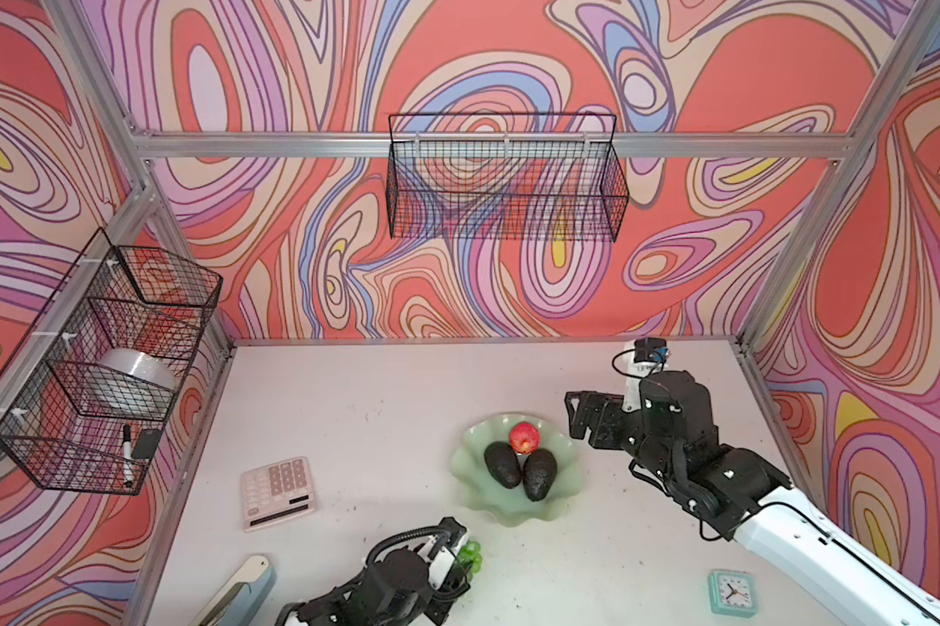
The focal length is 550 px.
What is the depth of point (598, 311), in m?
1.231
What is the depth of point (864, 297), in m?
0.908
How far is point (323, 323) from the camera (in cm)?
123.8
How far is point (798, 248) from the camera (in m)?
1.078
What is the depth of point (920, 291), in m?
0.806
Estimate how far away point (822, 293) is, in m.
1.051
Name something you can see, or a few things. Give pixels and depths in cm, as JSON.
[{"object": "red fake apple", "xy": [525, 438], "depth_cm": 98.3}, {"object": "small teal alarm clock", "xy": [733, 592], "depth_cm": 85.7}, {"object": "pink white calculator", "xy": [287, 491], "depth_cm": 96.9}]
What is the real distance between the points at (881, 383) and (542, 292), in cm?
62.5
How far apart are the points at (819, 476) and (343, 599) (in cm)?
90.6
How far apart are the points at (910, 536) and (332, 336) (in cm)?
112.4
